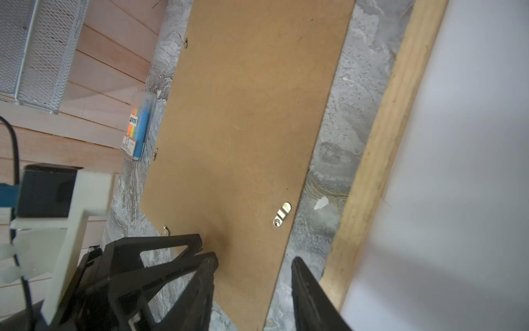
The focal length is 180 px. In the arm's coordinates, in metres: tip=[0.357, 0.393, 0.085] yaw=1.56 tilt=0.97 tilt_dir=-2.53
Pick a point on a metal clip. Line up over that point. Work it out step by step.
Metal clip: at (285, 209)
Spot straight below the gripper: (306, 249)
Gap right in the image ≈ -0.015 m
Gap up in the image ≈ 0.029 m
Image right, in the arm's axes = (cos(yaw), sin(yaw)) = (cos(1.56), sin(1.56)) = (0.011, 1.000)
Image up, in the arm's axes = (-sin(yaw), cos(yaw)) = (-1.000, 0.011)
Move = gap right × image right + gap up × image up = -0.015 × (0.011, 1.000) + 0.029 × (-1.000, 0.011) = (-0.029, -0.015) m
New position = tip + move = (0.357, 0.393) + (-0.029, -0.015) = (0.328, 0.378) m
Length of the move = √((-0.029)² + (-0.015)²) = 0.033 m
Lined up already (within 0.02 m)? 0.033 ≥ 0.02, so no
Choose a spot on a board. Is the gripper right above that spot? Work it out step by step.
Board: at (258, 61)
Spot straight below the gripper: (306, 249)
Gap right in the image ≈ -0.039 m
Gap up in the image ≈ 0.185 m
Image right, in the arm's axes = (cos(yaw), sin(yaw)) = (cos(1.56), sin(1.56)) = (0.011, 1.000)
Image up, in the arm's axes = (-sin(yaw), cos(yaw)) = (-1.000, 0.011)
Move = gap right × image right + gap up × image up = -0.039 × (0.011, 1.000) + 0.185 × (-1.000, 0.011) = (-0.185, -0.037) m
New position = tip + move = (0.357, 0.393) + (-0.185, -0.037) = (0.172, 0.356) m
Length of the move = √((-0.185)² + (-0.037)²) = 0.189 m
Lined up (within 0.02 m)? 0.189 ≥ 0.02, so no
